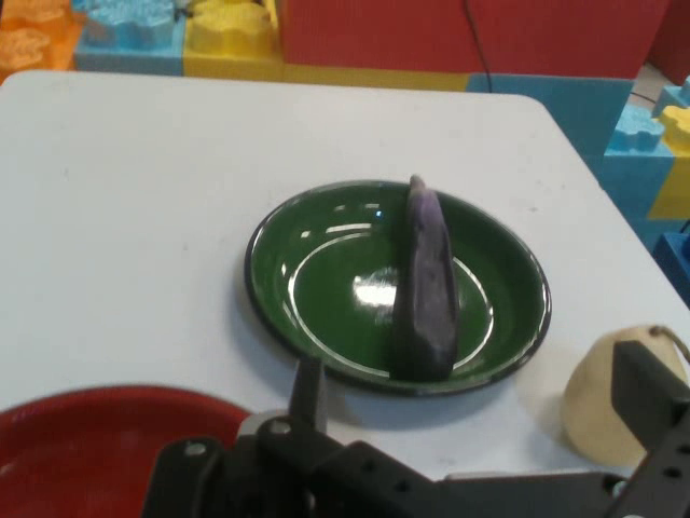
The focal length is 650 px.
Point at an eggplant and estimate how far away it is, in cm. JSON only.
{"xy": [427, 281], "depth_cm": 46.4}
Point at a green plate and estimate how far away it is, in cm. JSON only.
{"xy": [302, 259], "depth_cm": 51.1}
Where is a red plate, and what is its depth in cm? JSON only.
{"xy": [98, 442], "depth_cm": 36.1}
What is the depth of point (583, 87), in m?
1.109
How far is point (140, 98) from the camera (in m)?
0.677
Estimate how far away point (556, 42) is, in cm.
104.3
